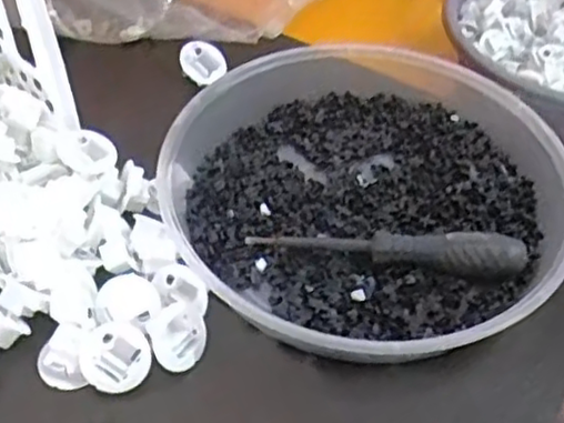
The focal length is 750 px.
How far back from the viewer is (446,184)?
1.482 feet

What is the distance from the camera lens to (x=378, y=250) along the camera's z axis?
1.330 ft

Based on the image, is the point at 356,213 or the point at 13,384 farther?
the point at 356,213

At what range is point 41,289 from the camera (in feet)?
1.256

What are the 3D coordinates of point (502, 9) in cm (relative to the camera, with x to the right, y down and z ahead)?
(25.3, -23.2, 86.8)

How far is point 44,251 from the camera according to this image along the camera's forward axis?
15.31 inches

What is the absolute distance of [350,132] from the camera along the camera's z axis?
491 millimetres

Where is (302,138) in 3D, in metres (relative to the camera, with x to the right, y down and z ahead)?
(0.013, -0.048, 0.488)

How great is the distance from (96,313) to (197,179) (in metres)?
0.106

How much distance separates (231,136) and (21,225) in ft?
0.483

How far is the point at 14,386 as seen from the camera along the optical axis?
1.233 feet

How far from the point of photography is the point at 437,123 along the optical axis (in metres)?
0.489

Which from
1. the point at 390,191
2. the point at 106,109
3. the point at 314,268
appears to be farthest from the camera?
the point at 106,109

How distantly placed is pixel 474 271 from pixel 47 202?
23.0 cm

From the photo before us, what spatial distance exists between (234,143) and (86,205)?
10.7 cm

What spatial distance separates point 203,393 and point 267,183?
0.455 ft

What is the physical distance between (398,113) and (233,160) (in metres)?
0.117

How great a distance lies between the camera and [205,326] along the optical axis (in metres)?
0.381

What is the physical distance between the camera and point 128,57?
1.868ft

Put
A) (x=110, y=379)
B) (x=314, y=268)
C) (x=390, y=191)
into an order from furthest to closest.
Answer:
1. (x=390, y=191)
2. (x=314, y=268)
3. (x=110, y=379)

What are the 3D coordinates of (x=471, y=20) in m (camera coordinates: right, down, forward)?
(0.219, -0.221, 0.873)

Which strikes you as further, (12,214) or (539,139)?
(539,139)

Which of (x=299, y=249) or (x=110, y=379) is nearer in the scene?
(x=110, y=379)
